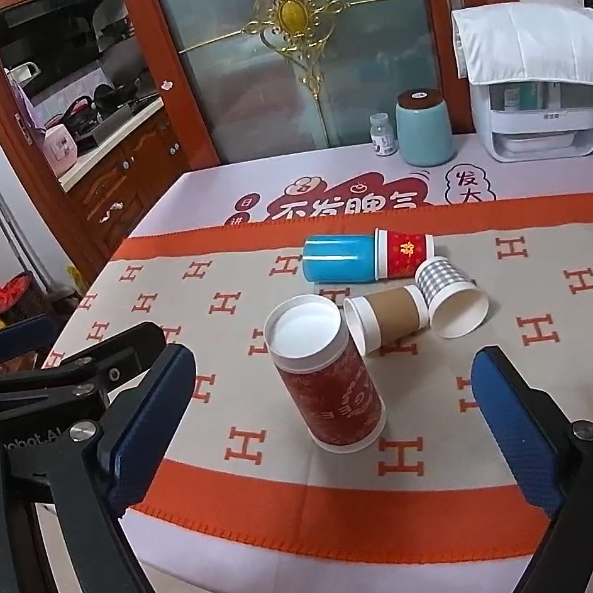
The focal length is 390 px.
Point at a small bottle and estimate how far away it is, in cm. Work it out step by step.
Location: (380, 131)
Endpoints: (376, 113), (387, 155)
Size in the image = sqrt((387 - 376)^2 + (155 - 113)^2) = 43 px
Actual size ≈ 9.5 cm
Depth = focal length * actual size / size in the image = 390 * 9.5 / 43 = 86.2 cm
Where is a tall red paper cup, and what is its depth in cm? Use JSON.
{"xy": [321, 367], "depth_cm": 27.9}
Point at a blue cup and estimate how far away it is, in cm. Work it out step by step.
Location: (332, 259)
Endpoints: (302, 259), (375, 259)
Size in the image = 375 - 302 = 73 px
Actual size ≈ 9.9 cm
Depth = focal length * actual size / size in the image = 390 * 9.9 / 73 = 52.9 cm
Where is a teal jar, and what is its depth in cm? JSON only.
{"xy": [426, 140], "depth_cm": 71.4}
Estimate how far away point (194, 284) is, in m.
0.635
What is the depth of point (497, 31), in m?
0.537
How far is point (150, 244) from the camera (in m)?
0.772
